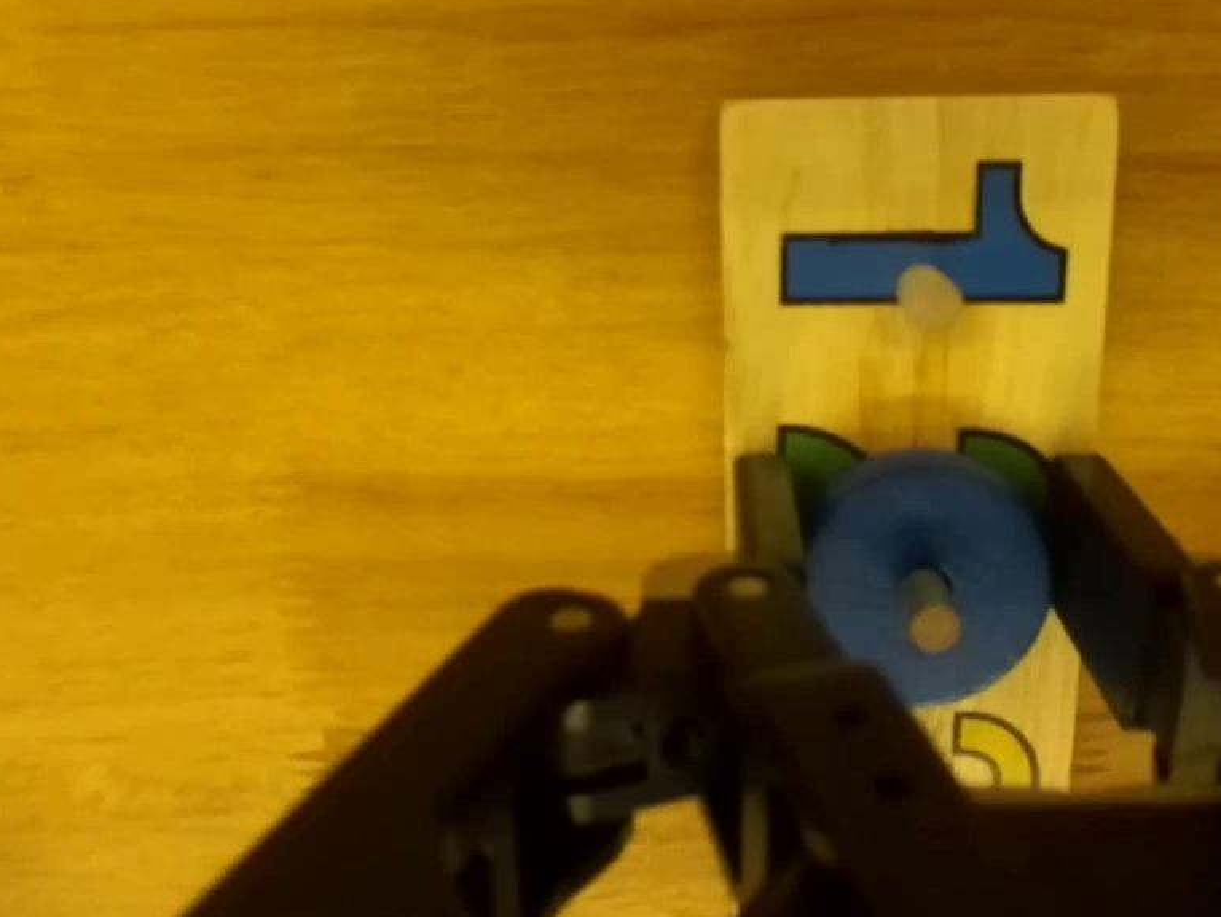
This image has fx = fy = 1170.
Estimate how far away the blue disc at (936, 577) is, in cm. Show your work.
Physical size ≈ 3.4 cm
Edge pixels: (835, 485), (1023, 656)
Apparent size = √((1023 - 835)² + (656 - 485)²) = 254 px
Distance = focal length · physical size / apparent size = 1170 · 3.4 / 254 = 15.7 cm
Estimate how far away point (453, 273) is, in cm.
17.2
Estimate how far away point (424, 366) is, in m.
0.177
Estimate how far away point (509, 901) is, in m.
0.100
